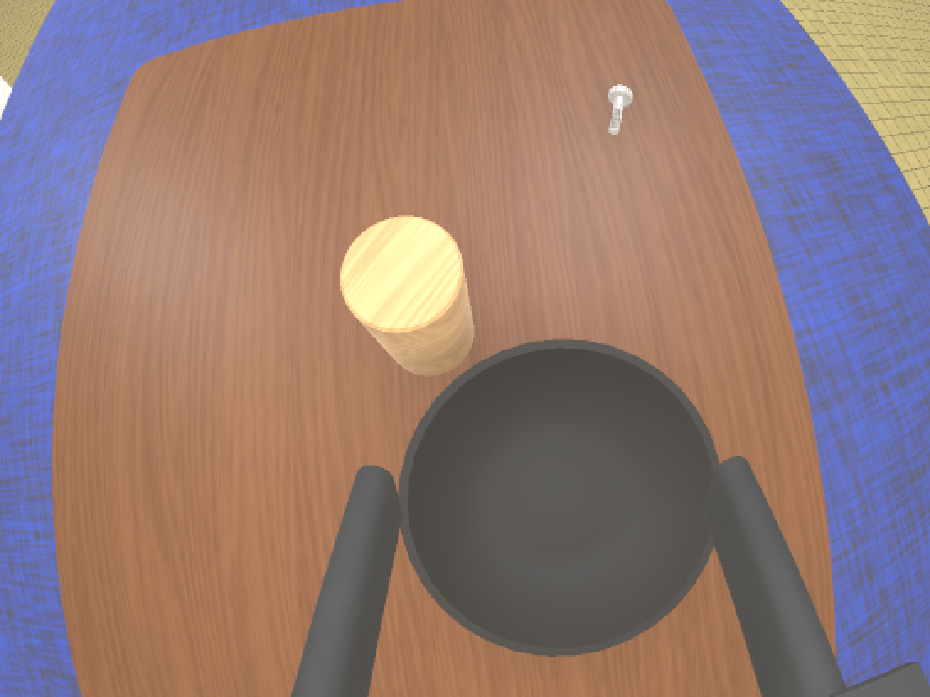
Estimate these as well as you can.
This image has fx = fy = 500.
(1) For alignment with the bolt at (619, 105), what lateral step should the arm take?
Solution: Right 4 centimeters
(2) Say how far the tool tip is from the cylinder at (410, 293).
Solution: Approximately 6 centimeters
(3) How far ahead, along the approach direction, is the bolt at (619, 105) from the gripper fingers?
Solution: Approximately 16 centimeters
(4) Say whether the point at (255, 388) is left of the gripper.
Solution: Yes
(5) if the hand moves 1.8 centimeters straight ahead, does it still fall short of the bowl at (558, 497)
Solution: Yes
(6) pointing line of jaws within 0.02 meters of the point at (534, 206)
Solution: No
